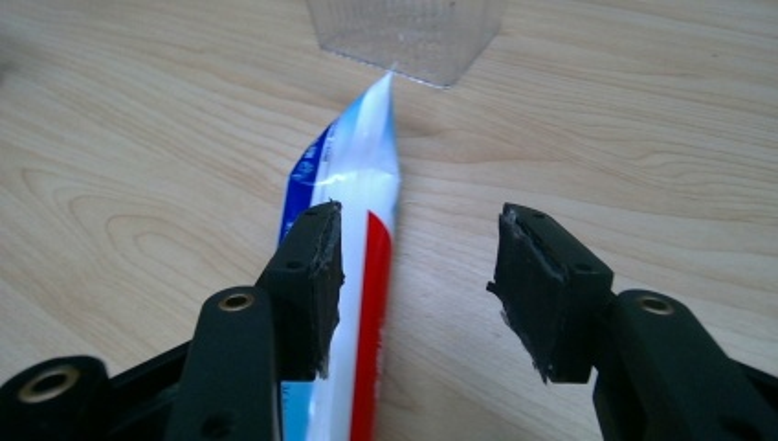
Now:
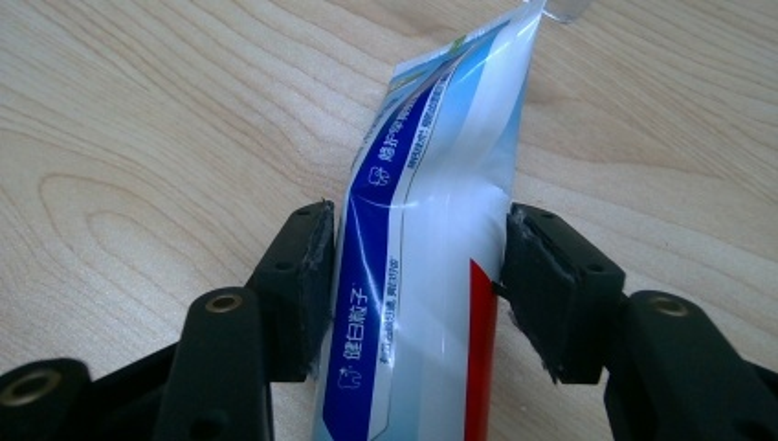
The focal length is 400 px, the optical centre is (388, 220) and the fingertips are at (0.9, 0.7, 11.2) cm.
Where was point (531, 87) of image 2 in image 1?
[423, 126]
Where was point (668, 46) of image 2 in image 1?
[517, 92]
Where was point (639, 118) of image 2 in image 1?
[500, 134]
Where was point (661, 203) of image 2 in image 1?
[520, 180]
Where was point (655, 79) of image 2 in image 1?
[510, 111]
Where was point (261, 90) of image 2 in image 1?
[247, 153]
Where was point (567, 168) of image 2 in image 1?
[452, 169]
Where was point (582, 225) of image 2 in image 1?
[463, 200]
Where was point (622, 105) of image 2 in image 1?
[488, 128]
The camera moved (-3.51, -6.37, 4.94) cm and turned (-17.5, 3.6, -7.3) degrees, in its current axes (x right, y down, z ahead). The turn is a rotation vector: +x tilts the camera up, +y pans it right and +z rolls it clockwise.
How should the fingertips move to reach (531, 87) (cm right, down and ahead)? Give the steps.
In image 1: (423, 126)
Lens distortion: small
With the camera's turn undone = (423, 126) rotated by (17.5, -3.6, 7.3) degrees = (422, -12)
Disparity in x = 422 - 531 = -109 px
Pixels from centre = 422 - 388 = 34 px
Depth = (focal length * move right - pixels from centre * move ahead) / disparity = (400 * (-3.51) - 34 * 4.94) / (-109) = (-1404 - 167.96) / (-109) = -1571.96 / (-109) = 14.4 cm
Right of the camera = (x - centre x) * depth / focal length = (531 - 388) * 14.4 / 400 = 5.1 cm
Down from the camera = (y - centre y) * depth / focal length = (87 - 220) * 14.4 / 400 = -4.8 cm
Offset = (right, down, depth) - fingertips = (5.1, -4.8, 14.4) - (0.9, 0.7, 11.2) = (4.2, -5.5, 3.2) cm
Would closing now pinch that exact spot? no
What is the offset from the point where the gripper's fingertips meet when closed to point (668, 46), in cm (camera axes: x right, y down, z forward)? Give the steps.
In image 1: (517, 92)
Lens distortion: small
With the camera's turn undone = (517, 92) rotated by (17.5, -3.6, 7.3) degrees = (533, -38)
Disparity in x = 533 - 668 = -135 px
Pixels from centre = 533 - 388 = 145 px
Depth = (focal length * move right - pixels from centre * move ahead) / disparity = (400 * (-3.51) - 145 * 4.94) / (-135) = (-1404 - 716.3) / (-135) = -2120.3 / (-135) = 15.7 cm
Right of the camera = (x - centre x) * depth / focal length = (668 - 388) * 15.7 / 400 = 11.0 cm
Down from the camera = (y - centre y) * depth / focal length = (46 - 220) * 15.7 / 400 = -6.8 cm
Offset = (right, down, depth) - fingertips = (11.0, -6.8, 15.7) - (0.9, 0.7, 11.2) = (10.1, -7.5, 4.5) cm
Would closing now pinch that exact spot? no
